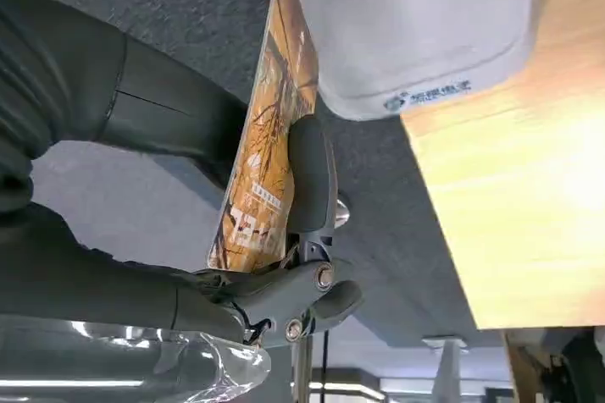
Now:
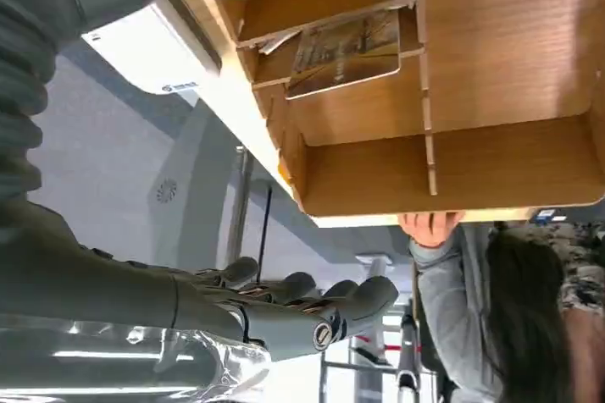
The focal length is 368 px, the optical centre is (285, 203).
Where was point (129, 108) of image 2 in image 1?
[185, 188]
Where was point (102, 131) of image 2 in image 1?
[155, 213]
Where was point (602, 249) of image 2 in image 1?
out of view
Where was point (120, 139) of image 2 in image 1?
[174, 220]
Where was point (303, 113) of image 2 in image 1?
out of view
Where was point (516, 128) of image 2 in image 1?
out of view
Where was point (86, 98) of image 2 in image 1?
[143, 180]
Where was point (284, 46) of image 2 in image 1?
out of view
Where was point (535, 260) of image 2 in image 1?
out of view
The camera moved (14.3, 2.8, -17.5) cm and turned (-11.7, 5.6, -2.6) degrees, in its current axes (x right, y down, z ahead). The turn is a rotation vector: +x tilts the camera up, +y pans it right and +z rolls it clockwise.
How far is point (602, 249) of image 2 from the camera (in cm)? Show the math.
Same point in image 1: out of view, so can't triangulate
Depth by eye ≈ 73.9 cm
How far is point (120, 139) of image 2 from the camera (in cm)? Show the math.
Same point in image 1: (174, 220)
Lens distortion: small
Without the rotation = (174, 220) rotated by (11.7, -5.6, 2.6) degrees = (133, 137)
Parallax in x = 133 - 120 = 13 px
Pixels from centre = 133 - 285 = -152 px
Depth = (focal length · move right - pixels from centre · move ahead) / parallax = (368 · 14.3 - (-152) · (-17.5)) / 13 = (5262.4 - 2660) / 13 = 2602.4 / 13 = 200.2 cm
